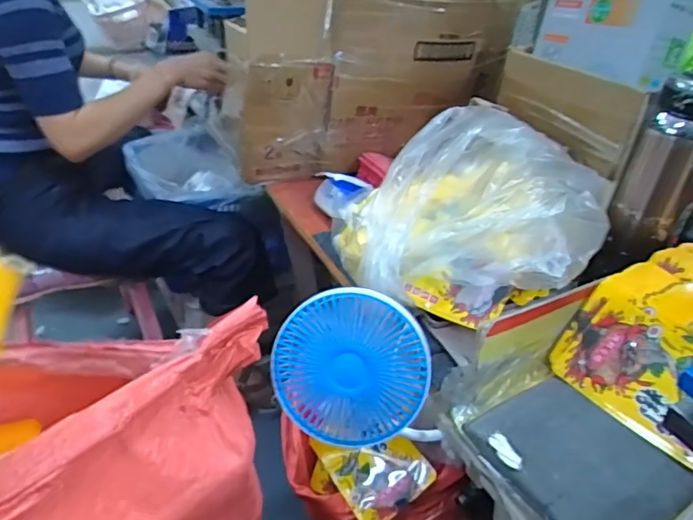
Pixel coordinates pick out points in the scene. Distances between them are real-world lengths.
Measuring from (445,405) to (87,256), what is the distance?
0.861 meters

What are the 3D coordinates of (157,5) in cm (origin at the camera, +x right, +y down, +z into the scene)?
(-54.7, -73.5, 160.7)

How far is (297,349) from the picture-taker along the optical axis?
1.947 ft

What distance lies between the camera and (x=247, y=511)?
1.906 ft

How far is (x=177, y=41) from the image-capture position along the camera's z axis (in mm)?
1552

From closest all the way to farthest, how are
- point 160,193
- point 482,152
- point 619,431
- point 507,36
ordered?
point 619,431
point 482,152
point 507,36
point 160,193

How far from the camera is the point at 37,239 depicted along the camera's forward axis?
1.126 metres

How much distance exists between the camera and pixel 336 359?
1.913ft

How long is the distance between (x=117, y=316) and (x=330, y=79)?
1.051m

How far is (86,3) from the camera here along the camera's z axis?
1.672 m

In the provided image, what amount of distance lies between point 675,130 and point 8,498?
713 mm

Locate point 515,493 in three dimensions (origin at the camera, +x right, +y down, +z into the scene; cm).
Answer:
(15.9, 21.9, 52.3)

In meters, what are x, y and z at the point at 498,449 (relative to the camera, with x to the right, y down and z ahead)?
(0.146, 0.181, 0.533)

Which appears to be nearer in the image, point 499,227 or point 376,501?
point 499,227

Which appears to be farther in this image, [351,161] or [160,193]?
[160,193]

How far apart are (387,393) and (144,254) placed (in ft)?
2.374

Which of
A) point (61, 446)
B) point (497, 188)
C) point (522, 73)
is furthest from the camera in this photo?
point (522, 73)

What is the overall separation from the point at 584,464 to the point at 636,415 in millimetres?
95

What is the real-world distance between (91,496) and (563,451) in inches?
16.46

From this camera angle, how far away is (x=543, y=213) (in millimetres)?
629

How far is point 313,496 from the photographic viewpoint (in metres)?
0.738

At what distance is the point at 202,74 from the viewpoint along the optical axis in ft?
3.438

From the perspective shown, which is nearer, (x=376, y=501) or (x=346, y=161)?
(x=376, y=501)
